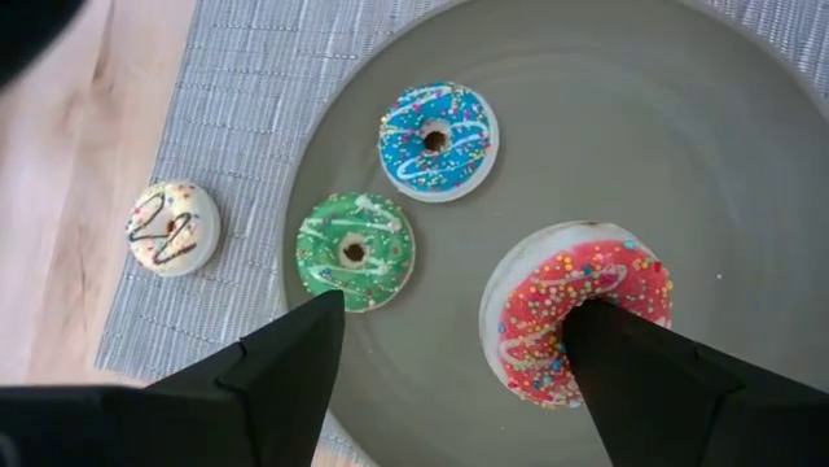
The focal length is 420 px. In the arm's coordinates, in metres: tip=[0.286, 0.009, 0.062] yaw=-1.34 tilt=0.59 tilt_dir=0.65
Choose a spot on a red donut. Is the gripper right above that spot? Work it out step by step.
Red donut: at (579, 261)
Going straight down, the gripper lands at: (484, 312)
Gap right in the image ≈ 0.030 m
Gap up in the image ≈ 0.010 m
Image right, in the arm's axes = (cos(yaw), sin(yaw)) = (cos(-1.34), sin(-1.34)) = (0.229, -0.973)
Image up, in the arm's axes = (-sin(yaw), cos(yaw)) = (0.973, 0.229)
Move = gap right · image right + gap up · image up = 0.030 · (0.229, -0.973) + 0.010 · (0.973, 0.229) = (0.017, -0.027) m
Target = tip + move = (0.286, 0.009) + (0.017, -0.027) = (0.303, -0.018) m
Length of the move = √(0.017² + (-0.027)²) = 0.032 m
Lined up (within 0.02 m)? 0.032 ≥ 0.02, so no
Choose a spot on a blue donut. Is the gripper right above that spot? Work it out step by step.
Blue donut: at (438, 129)
Going straight down, the gripper lands at: (484, 312)
Gap right in the image ≈ -0.014 m
Gap up in the image ≈ 0.074 m
Image right, in the arm's axes = (cos(yaw), sin(yaw)) = (cos(-1.34), sin(-1.34)) = (0.229, -0.973)
Image up, in the arm's axes = (-sin(yaw), cos(yaw)) = (0.973, 0.229)
Move = gap right · image right + gap up · image up = -0.014 · (0.229, -0.973) + 0.074 · (0.973, 0.229) = (0.069, 0.031) m
Target = tip + move = (0.286, 0.009) + (0.069, 0.031) = (0.355, 0.040) m
Length of the move = √(0.069² + 0.031²) = 0.076 m
Lined up (within 0.02 m)? 0.076 ≥ 0.02, so no
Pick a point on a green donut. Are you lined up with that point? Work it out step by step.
Green donut: at (355, 239)
Going straight down, the gripper lands at: (484, 312)
Gap right in the image ≈ -0.049 m
Gap up in the image ≈ 0.030 m
Image right, in the arm's axes = (cos(yaw), sin(yaw)) = (cos(-1.34), sin(-1.34)) = (0.229, -0.973)
Image up, in the arm's axes = (-sin(yaw), cos(yaw)) = (0.973, 0.229)
Move = gap right · image right + gap up · image up = -0.049 · (0.229, -0.973) + 0.030 · (0.973, 0.229) = (0.018, 0.055) m
Target = tip + move = (0.286, 0.009) + (0.018, 0.055) = (0.304, 0.064) m
Length of the move = √(0.018² + 0.055²) = 0.058 m
Lined up (within 0.02 m)? 0.058 ≥ 0.02, so no
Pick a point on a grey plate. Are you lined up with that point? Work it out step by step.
Grey plate: at (666, 135)
Going straight down, the gripper lands at: (484, 312)
Gap right in the image ≈ 0.072 m
Gap up in the image ≈ 0.065 m
Image right, in the arm's axes = (cos(yaw), sin(yaw)) = (cos(-1.34), sin(-1.34)) = (0.229, -0.973)
Image up, in the arm's axes = (-sin(yaw), cos(yaw)) = (0.973, 0.229)
Move = gap right · image right + gap up · image up = 0.072 · (0.229, -0.973) + 0.065 · (0.973, 0.229) = (0.080, -0.055) m
Target = tip + move = (0.286, 0.009) + (0.080, -0.055) = (0.366, -0.046) m
Length of the move = √(0.080² + (-0.055)²) = 0.097 m
Lined up (within 0.02 m)? 0.097 ≥ 0.02, so no
